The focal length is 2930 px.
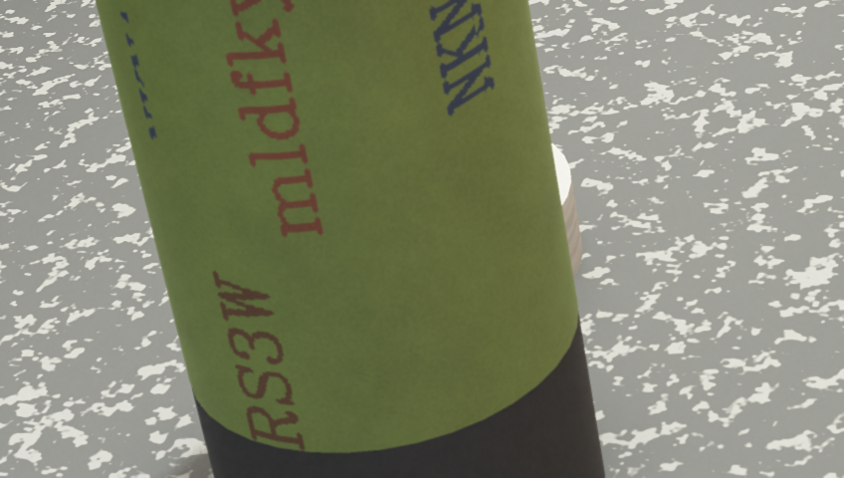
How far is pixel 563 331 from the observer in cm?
54.7

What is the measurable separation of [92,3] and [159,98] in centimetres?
30.8

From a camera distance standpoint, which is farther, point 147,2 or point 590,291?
point 590,291

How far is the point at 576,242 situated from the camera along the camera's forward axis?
64.7 centimetres

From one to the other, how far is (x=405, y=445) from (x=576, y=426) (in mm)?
41

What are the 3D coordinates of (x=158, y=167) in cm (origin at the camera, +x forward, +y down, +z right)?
(51.9, -1.3, -4.7)

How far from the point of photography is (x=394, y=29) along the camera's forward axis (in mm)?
492

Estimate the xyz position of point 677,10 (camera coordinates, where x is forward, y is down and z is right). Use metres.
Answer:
(0.747, -0.058, 0.065)

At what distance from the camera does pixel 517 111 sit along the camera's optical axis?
51.9cm

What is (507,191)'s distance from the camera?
52.0cm

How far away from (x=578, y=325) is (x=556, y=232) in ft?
0.085

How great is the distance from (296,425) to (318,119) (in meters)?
0.065

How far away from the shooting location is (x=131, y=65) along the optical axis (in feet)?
1.669

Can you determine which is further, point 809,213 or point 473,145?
point 809,213

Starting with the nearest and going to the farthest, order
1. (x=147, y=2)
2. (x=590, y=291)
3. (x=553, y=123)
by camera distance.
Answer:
(x=147, y=2) < (x=590, y=291) < (x=553, y=123)

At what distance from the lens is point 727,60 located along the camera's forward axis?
0.720m

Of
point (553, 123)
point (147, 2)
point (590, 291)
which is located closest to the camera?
point (147, 2)

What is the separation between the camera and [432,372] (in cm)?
52.5

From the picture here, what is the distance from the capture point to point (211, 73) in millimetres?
495

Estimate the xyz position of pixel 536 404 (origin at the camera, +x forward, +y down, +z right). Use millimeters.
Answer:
(542, 31, 21)

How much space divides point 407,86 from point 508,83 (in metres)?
0.024

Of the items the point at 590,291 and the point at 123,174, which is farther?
the point at 123,174
